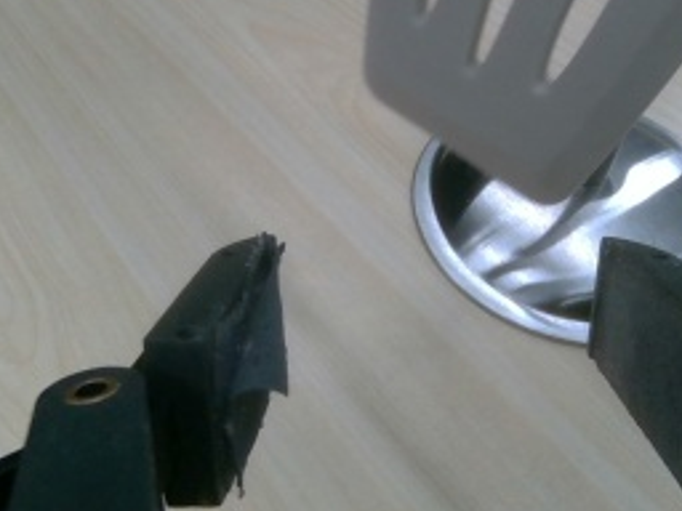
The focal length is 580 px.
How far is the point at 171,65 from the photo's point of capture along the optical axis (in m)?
0.32

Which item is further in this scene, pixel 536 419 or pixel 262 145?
pixel 262 145

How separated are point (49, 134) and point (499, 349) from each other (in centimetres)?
23.6

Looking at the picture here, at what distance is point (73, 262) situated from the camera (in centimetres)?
25.0

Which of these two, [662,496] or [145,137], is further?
[145,137]

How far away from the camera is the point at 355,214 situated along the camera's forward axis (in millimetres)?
257

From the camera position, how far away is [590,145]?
113mm

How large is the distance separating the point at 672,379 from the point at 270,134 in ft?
0.78

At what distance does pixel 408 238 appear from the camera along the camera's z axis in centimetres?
25.0

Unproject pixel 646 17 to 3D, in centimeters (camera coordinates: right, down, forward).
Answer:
(5.4, -4.2, 9.7)

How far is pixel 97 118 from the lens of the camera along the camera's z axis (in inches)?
11.69

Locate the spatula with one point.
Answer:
(552, 25)

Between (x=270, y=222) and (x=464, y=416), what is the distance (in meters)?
0.12

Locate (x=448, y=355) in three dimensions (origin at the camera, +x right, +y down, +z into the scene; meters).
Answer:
(0.041, 0.038, 0.219)

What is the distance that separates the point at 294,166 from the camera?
0.902 ft

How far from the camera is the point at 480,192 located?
0.26 meters

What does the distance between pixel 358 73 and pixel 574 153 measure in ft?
0.70

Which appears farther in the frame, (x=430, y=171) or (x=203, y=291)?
(x=430, y=171)
